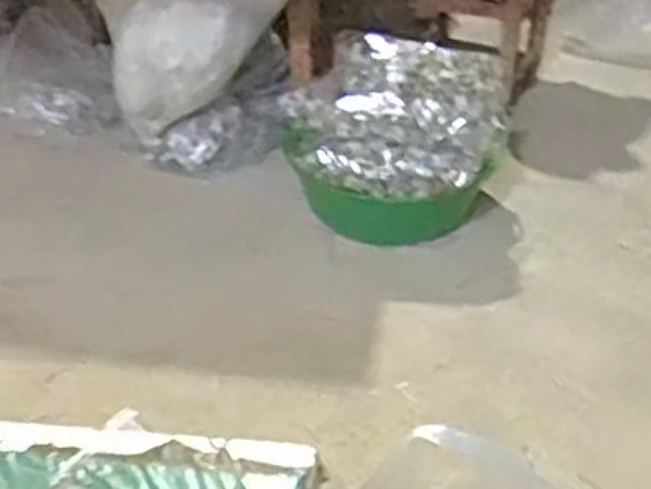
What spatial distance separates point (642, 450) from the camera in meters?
1.209

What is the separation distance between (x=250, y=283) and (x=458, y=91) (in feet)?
1.481

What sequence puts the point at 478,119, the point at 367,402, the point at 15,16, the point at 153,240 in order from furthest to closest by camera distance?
the point at 15,16, the point at 153,240, the point at 478,119, the point at 367,402

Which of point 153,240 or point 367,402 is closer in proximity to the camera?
point 367,402

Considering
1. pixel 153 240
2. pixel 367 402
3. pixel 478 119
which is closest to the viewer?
pixel 367 402

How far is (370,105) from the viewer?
1.478 m

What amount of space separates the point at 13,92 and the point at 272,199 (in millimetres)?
605

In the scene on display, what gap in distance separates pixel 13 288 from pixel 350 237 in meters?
0.571

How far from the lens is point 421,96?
4.787ft

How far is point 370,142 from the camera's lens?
148.7cm

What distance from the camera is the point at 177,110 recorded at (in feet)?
5.664

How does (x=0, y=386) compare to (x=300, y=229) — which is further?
(x=300, y=229)

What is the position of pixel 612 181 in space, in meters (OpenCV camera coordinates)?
(0.537, -0.117, 1.798)

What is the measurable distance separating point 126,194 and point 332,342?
0.561 meters

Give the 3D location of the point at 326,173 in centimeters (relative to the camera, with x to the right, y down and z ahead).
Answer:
(0.1, -11.0, 150.4)

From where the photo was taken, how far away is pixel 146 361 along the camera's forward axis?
4.604 ft

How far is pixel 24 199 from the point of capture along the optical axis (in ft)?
5.631

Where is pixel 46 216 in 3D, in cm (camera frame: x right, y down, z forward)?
(-48.6, -4.8, 167.8)

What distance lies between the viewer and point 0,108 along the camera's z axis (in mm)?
1982

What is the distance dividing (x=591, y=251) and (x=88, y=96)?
111.7cm

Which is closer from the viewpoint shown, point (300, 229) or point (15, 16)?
point (300, 229)

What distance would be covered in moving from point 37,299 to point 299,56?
680 mm

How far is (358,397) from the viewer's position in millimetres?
1306
